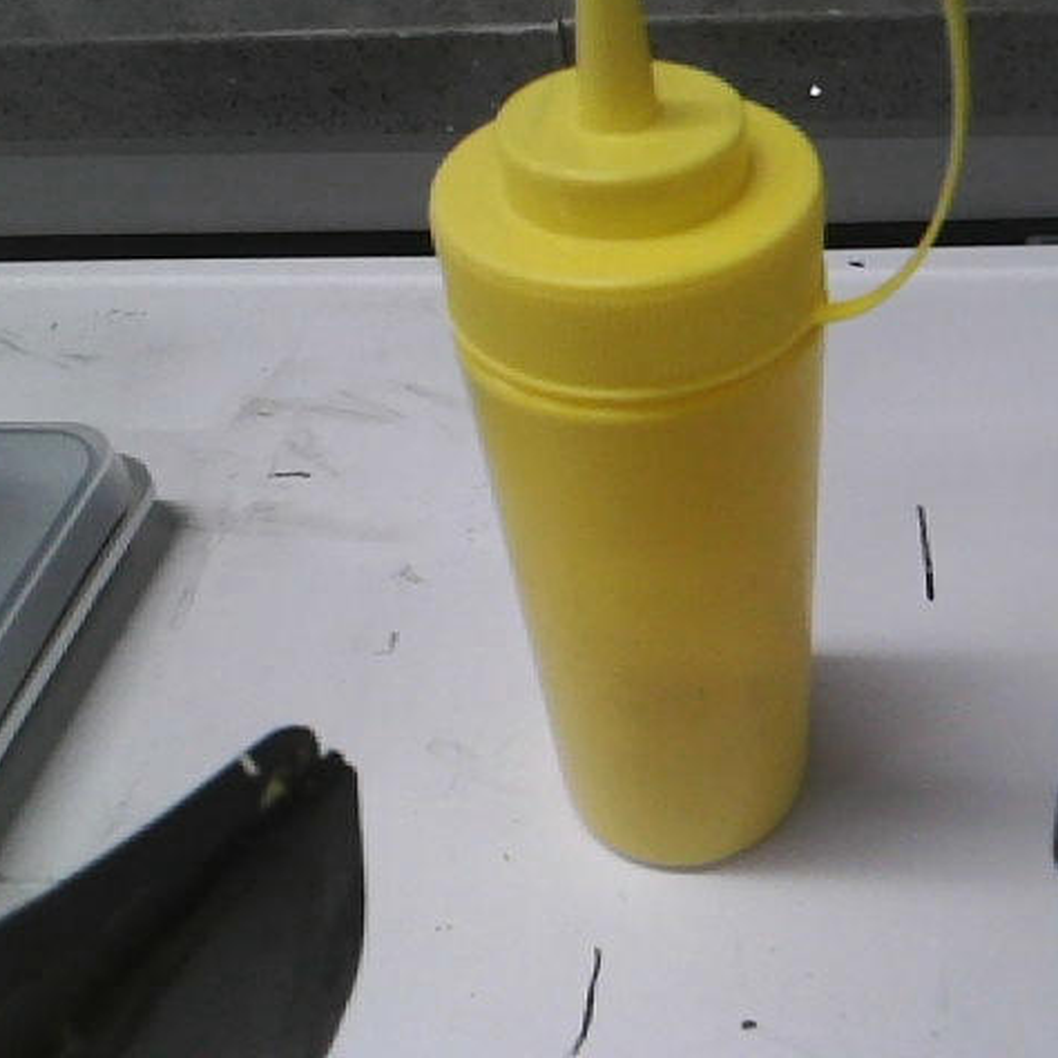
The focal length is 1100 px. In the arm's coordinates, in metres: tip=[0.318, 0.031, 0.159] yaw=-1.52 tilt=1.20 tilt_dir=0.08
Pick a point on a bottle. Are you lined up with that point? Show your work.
Bottle: pixel (628, 226)
Where the gripper would land if it went straight down: below the picture
Offset right in the picture ≈ -0.007 m
Offset up in the picture ≈ 0.073 m
Picture right, in the arm's axes = (cos(yaw), sin(yaw)) = (cos(-1.52), sin(-1.52)) = (0.051, -0.999)
Picture up, in the arm's axes = (-sin(yaw), cos(yaw)) = (0.999, 0.051)
Move = offset right × picture right + offset up × picture up = -0.007 × (0.051, -0.999) + 0.073 × (0.999, 0.051) = (0.073, 0.011) m
Target = tip + move = (0.318, 0.031) + (0.073, 0.011) = (0.391, 0.042) m
Length of the move = √(0.073² + 0.011²) = 0.074 m
Lined up (within 0.02 m)? 0.074 ≥ 0.02, so no
